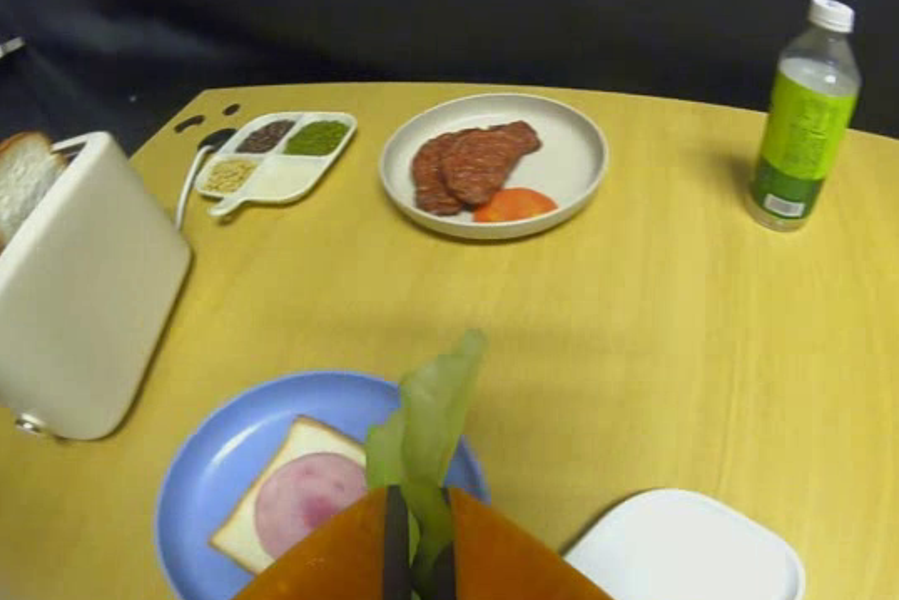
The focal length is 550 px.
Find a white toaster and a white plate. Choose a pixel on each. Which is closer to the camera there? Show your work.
White toaster: at (35, 321), depth ~ 28.1 cm
White plate: at (563, 171), depth ~ 46.4 cm
Comparison: 28.1 < 46.4
Answer: white toaster
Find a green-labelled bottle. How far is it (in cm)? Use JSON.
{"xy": [816, 66], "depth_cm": 26.2}
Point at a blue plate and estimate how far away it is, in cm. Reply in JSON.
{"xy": [333, 396], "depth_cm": 32.7}
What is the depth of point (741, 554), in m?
0.22
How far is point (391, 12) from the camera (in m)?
0.60
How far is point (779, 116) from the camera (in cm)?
31.2
